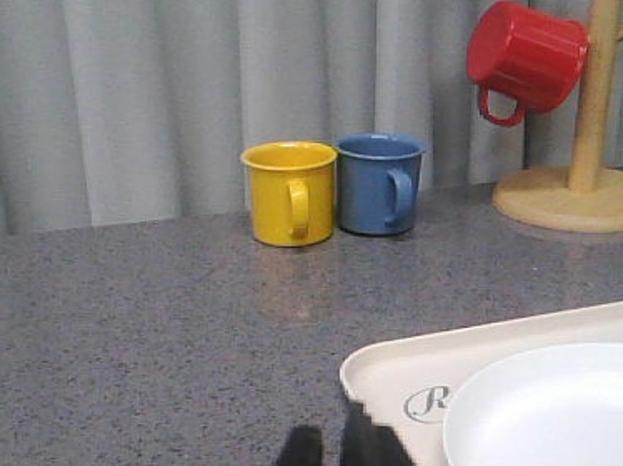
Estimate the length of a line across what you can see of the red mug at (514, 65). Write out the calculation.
Real span ≈ 8.9 cm
Edges: (468, 51), (575, 84)
Apparent span = √((575 - 468)² + (84 - 51)²) = 112 px
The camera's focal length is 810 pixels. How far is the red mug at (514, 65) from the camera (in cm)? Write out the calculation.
Distance from the camera = focal length · real span / apparent span = 810 · 8.9 / 112 = 64.4 cm
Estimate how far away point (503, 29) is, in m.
0.622
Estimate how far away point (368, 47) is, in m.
0.712
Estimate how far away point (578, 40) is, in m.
0.628
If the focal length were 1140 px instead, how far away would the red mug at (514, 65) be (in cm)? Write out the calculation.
Distance from the camera = focal length · real span / apparent span = 1140 · 8.9 / 112 = 90.6 cm
